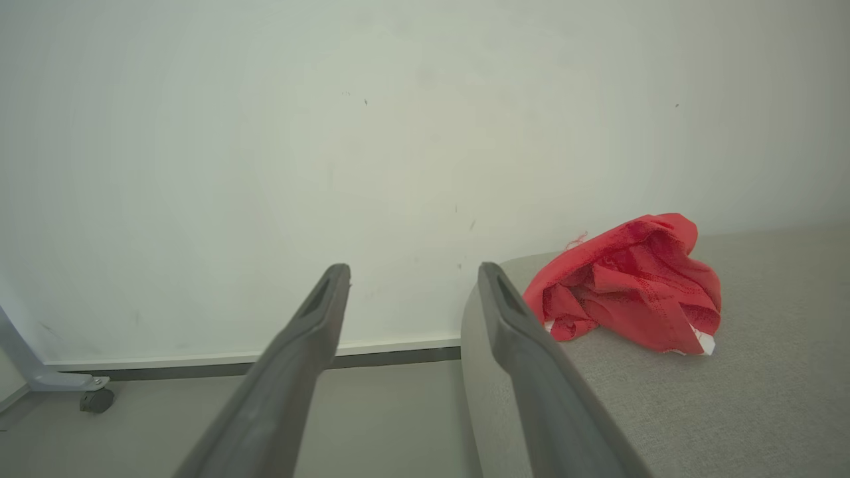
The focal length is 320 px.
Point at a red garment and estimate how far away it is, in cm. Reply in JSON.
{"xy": [624, 284], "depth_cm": 28.4}
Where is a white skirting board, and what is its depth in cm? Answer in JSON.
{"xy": [355, 347], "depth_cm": 76.0}
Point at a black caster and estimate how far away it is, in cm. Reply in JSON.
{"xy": [95, 402], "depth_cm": 69.5}
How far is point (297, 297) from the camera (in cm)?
70.9
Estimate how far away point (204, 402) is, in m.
0.73
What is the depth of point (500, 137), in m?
0.58
